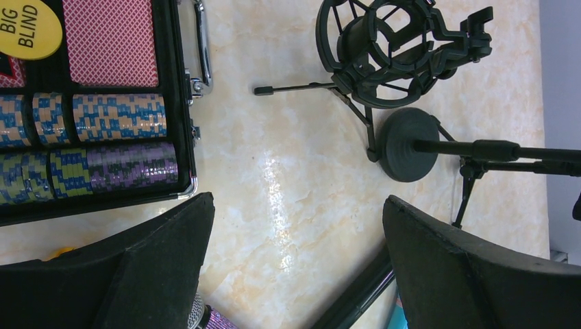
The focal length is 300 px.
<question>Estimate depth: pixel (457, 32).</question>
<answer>21.9 centimetres</answer>
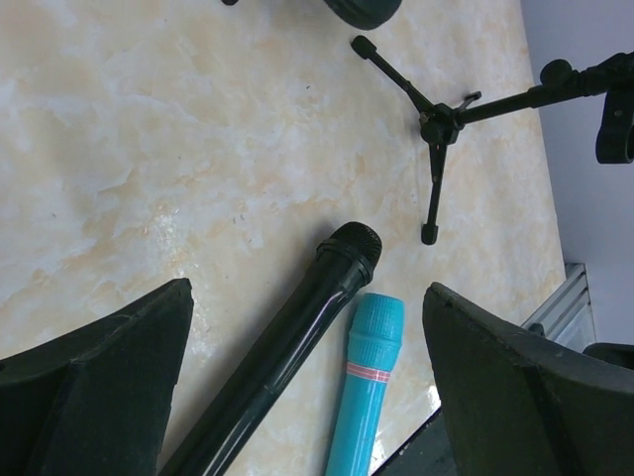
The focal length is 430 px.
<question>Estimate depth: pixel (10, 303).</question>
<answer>21.9 centimetres</answer>
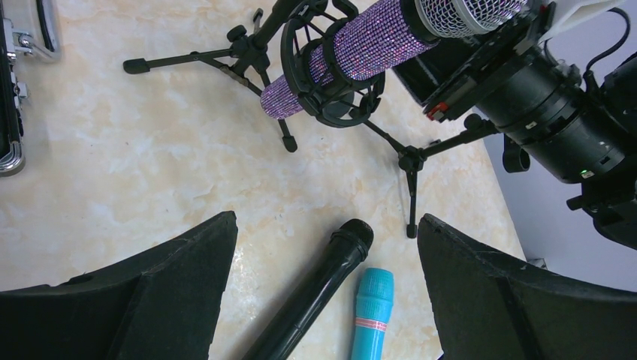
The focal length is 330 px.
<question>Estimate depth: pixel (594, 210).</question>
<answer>24.7 centimetres</answer>
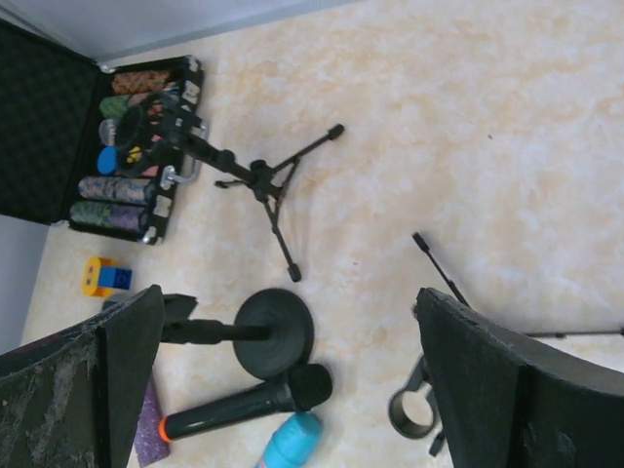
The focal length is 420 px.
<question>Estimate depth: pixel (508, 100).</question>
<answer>44.6 centimetres</answer>
